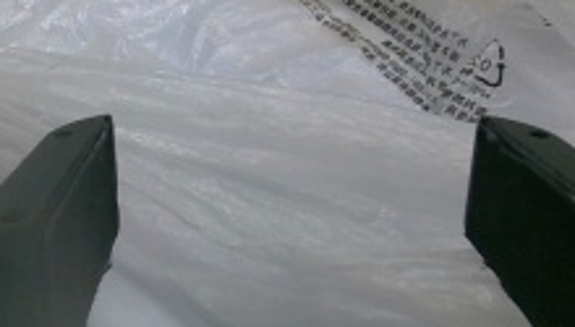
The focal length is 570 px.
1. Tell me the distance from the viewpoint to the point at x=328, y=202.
Roughly 16.4 centimeters
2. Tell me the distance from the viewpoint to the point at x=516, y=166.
Roughly 8.8 centimeters
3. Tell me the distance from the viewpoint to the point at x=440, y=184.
Roughly 16.3 centimeters
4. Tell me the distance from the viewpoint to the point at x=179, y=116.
Roughly 17.6 centimeters
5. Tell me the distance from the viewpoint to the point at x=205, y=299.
Roughly 15.2 centimeters
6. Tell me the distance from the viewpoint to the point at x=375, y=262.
Roughly 15.7 centimeters
